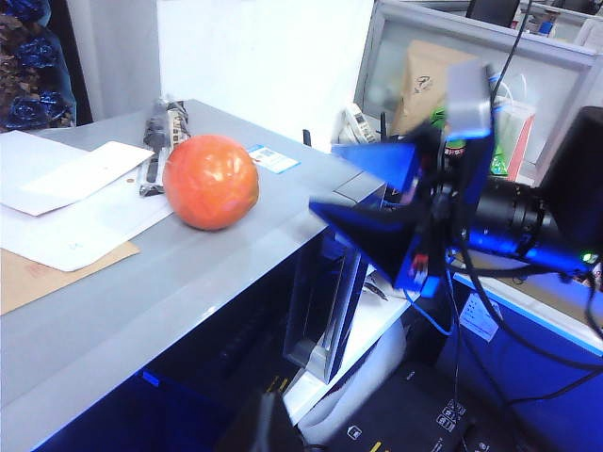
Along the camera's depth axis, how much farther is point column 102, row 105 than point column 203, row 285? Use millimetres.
504 mm
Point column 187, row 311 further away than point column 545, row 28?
No
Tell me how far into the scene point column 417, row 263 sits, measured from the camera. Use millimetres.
277 mm
